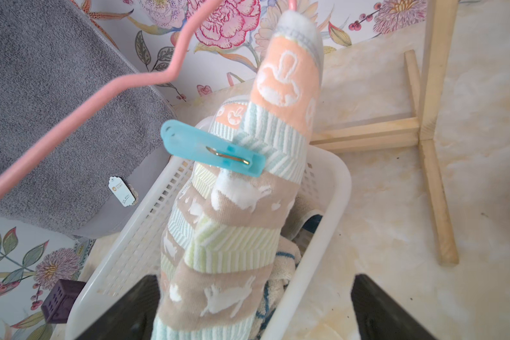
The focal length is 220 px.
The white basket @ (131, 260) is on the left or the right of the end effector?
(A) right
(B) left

(B) left

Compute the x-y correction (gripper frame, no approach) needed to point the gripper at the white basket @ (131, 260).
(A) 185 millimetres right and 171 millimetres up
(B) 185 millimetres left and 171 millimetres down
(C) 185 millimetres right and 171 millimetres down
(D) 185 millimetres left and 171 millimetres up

(B) 185 millimetres left and 171 millimetres down

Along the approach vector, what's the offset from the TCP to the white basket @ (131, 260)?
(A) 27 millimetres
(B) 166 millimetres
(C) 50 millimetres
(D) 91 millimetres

(B) 166 millimetres

